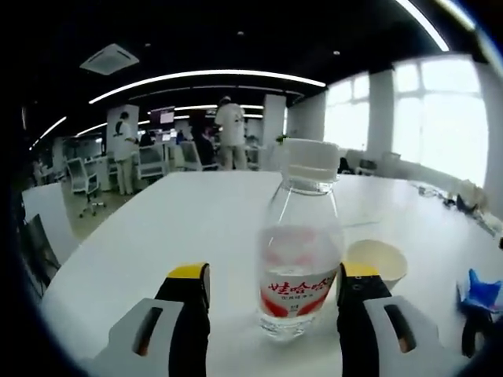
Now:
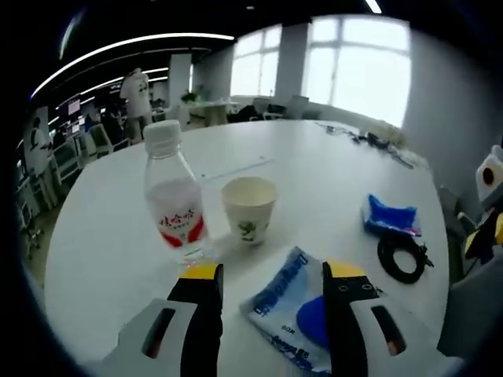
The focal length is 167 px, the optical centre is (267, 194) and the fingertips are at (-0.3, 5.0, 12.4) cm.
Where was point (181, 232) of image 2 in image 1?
[296, 303]
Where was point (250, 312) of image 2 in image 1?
out of view
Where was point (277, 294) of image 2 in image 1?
out of view
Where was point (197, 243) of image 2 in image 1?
[304, 316]
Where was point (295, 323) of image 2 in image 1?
out of view
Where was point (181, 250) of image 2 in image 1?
[281, 319]
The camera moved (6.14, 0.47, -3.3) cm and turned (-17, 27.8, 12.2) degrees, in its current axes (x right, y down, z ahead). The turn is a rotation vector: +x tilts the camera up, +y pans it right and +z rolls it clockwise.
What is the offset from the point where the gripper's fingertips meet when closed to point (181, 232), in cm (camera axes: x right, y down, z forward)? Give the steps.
Match in image 1: (296, 303)
Lens distortion: too large to triangulate
Estimated depth ≈ 13.8 cm
Right of the camera ≈ -8.0 cm
Down from the camera ≈ 3.5 cm
Offset = (right, down, depth) - fingertips = (-8.0, 3.5, 13.8) - (-0.3, 5.0, 12.4) = (-7.7, -1.5, 1.4) cm
Between the fingers? no
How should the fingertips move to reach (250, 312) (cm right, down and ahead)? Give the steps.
Match in image 1: out of view, so can't triangulate
Estimated depth ≈ 14.0 cm
Right of the camera ≈ -1.8 cm
Down from the camera ≈ 12.2 cm
Offset = (right, down, depth) - fingertips = (-1.8, 12.2, 14.0) - (-0.3, 5.0, 12.4) = (-1.5, 7.2, 1.6) cm
Between the fingers? no
